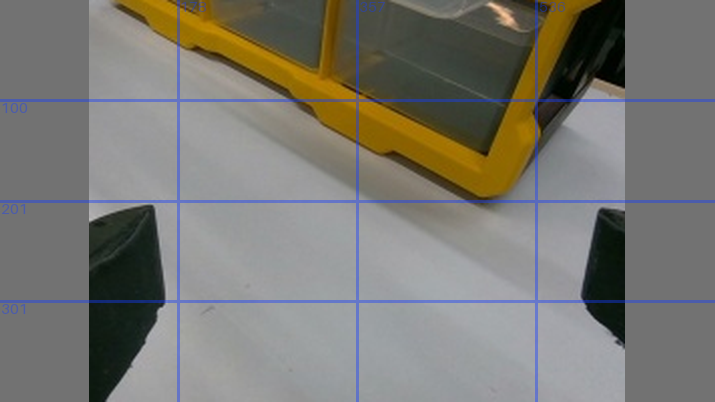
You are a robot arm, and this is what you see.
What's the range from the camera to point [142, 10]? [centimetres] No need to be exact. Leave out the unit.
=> 35
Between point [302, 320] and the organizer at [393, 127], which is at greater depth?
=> organizer at [393, 127]
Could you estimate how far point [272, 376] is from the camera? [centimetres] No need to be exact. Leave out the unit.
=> 16
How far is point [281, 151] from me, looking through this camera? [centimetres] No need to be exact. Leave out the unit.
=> 26
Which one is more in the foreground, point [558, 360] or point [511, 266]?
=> point [558, 360]
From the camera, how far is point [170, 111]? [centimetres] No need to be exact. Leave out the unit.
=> 27
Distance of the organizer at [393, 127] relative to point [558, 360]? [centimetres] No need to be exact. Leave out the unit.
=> 14
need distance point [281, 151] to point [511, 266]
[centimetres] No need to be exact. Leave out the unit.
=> 14
